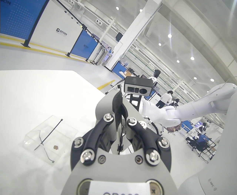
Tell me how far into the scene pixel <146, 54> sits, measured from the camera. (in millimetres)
It's about 5391 mm away.

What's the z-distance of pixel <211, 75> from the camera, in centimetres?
Roughly 427.8 cm from the viewpoint.

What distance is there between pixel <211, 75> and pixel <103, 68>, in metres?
About 5.830 m apart.

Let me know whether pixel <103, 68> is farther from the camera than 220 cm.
yes

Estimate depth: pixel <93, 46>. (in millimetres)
Depth: 3937 mm.

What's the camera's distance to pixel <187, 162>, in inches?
Pixel <187, 162> sits about 91.6 in away.

